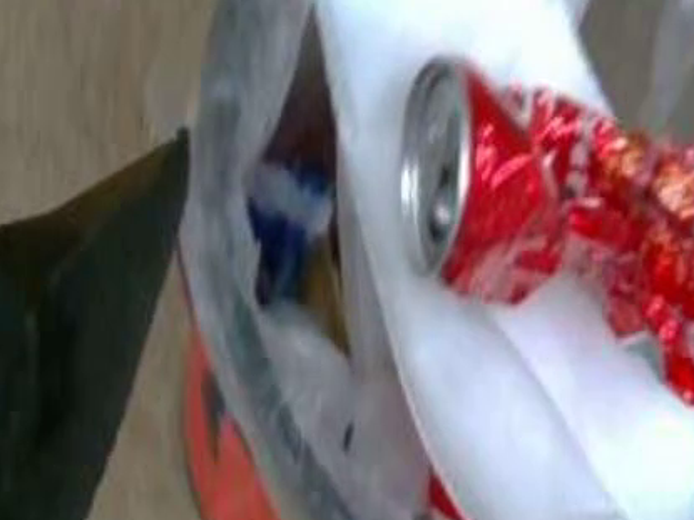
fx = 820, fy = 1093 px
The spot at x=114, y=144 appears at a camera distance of 464 mm.
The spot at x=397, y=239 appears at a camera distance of 239 mm.
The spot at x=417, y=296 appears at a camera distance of 236 mm.
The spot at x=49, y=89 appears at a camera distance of 461 mm.
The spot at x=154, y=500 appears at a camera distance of 422 mm.
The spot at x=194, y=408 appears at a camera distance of 432 mm.
